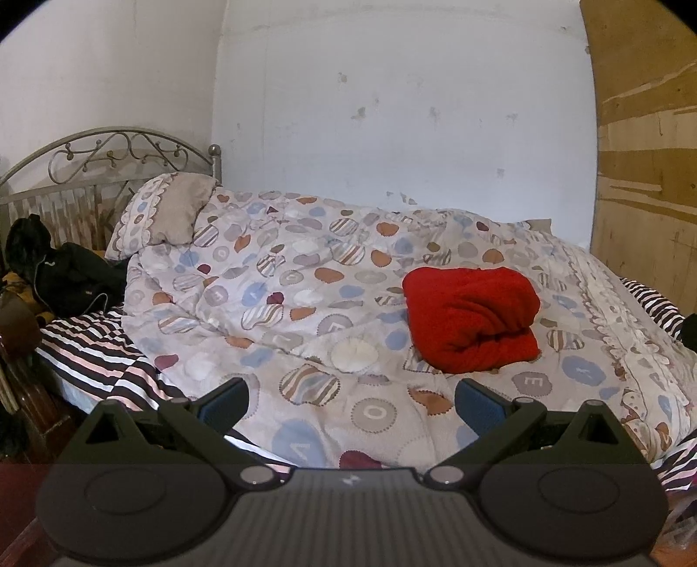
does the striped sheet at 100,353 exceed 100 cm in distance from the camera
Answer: No
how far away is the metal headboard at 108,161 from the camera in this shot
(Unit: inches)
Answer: 40.6 in
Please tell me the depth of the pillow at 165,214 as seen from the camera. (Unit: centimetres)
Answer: 82.3 cm
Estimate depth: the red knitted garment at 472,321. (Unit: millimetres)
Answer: 394 mm
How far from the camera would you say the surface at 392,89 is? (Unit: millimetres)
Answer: 1482 mm
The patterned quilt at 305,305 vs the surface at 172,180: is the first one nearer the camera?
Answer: Yes
